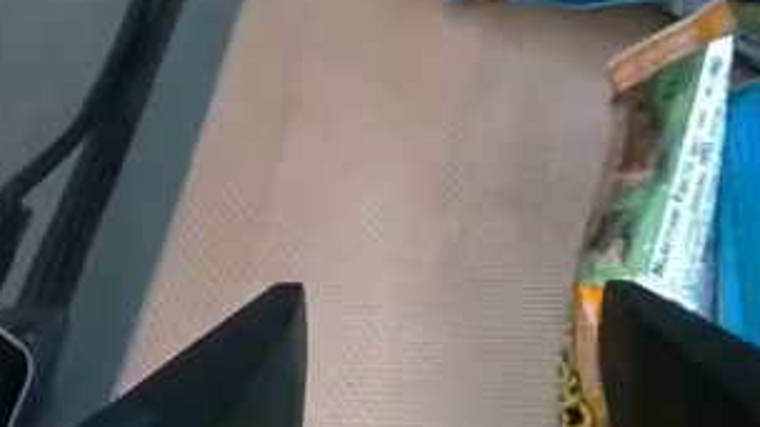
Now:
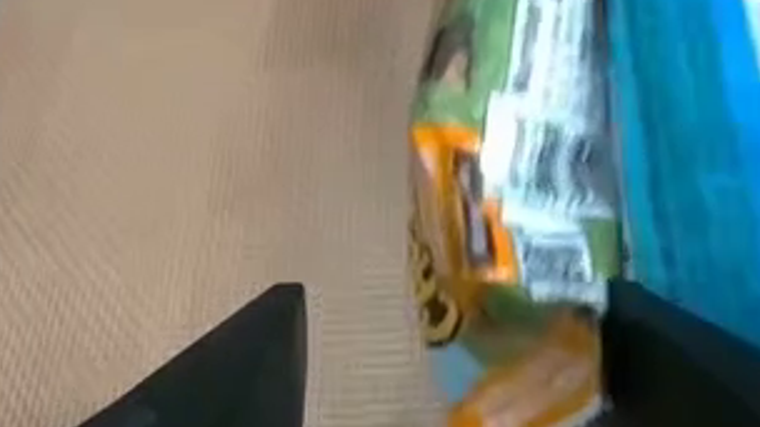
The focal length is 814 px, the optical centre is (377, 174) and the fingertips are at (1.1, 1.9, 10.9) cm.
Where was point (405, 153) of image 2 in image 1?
[566, 299]
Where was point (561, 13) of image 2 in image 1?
[694, 220]
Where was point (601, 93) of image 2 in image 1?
[713, 280]
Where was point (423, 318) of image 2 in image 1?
[563, 419]
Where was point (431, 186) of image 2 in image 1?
[588, 330]
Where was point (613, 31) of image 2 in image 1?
[723, 230]
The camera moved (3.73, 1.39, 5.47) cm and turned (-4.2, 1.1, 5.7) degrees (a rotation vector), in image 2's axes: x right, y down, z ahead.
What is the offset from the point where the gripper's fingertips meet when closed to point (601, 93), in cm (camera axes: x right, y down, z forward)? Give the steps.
Same point in image 1: (713, 280)
Lens distortion: small
Without the rotation = (713, 280) rotated by (4.2, -1.1, -5.7) degrees = (699, 187)
Disparity in x = 699 - 601 = 98 px
Pixels from centre = 699 - 377 = 322 px
Depth = (focal length * move right - pixels from centre * move ahead) / disparity = (814 * 3.73 - 322 * 5.47) / 98 = (3036.22 - 1761.34) / 98 = 1274.88 / 98 = 13.0 cm
Right of the camera = (x - centre x) * depth / focal length = (601 - 377) * 13.0 / 814 = 3.6 cm
Down from the camera = (y - centre y) * depth / focal length = (93 - 174) * 13.0 / 814 = -1.3 cm
Offset = (right, down, depth) - fingertips = (3.6, -1.3, 13.0) - (1.1, 1.9, 10.9) = (2.5, -3.2, 2.1) cm
Between the fingers? no
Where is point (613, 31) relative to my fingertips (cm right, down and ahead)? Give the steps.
Same point in image 1: (723, 230)
Lens distortion: small
Without the rotation = (723, 230) rotated by (4.2, -1.1, -5.7) degrees = (705, 137)
Disparity in y = 137 - 31 = 106 px
Pixels from centre = 137 - 174 = -37 px
Depth = (focal length * move down - pixels from centre * move ahead) / disparity = (814 * 1.39 - (-37) * 5.47) / 106 = (1131.46 - (-202.39)) / 106 = 1333.85 / 106 = 12.6 cm
Right of the camera = (x - centre x) * depth / focal length = (613 - 377) * 12.6 / 814 = 3.7 cm
Down from the camera = (y - centre y) * depth / focal length = (31 - 174) * 12.6 / 814 = -2.2 cm
Offset = (right, down, depth) - fingertips = (3.7, -2.2, 12.6) - (1.1, 1.9, 10.9) = (2.6, -4.1, 1.7) cm
Between the fingers? no
